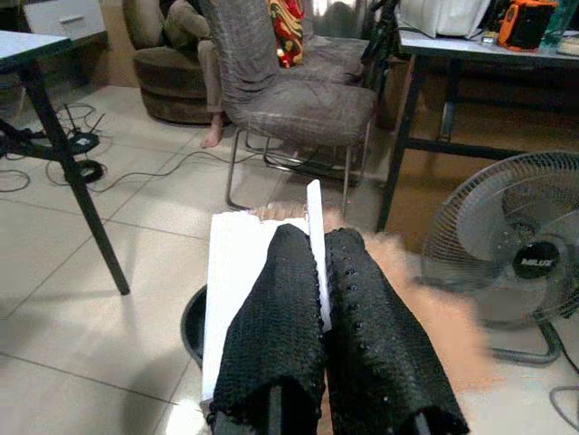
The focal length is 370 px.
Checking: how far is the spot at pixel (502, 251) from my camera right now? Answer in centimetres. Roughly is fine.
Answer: 81 centimetres
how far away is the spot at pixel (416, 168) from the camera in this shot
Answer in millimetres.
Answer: 1057 millimetres
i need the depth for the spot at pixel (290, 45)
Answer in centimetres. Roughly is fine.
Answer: 149 centimetres
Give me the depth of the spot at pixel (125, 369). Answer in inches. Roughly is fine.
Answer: 36 inches
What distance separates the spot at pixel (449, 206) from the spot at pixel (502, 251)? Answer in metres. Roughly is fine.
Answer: 0.16 metres
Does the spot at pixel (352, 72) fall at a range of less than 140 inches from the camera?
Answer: Yes
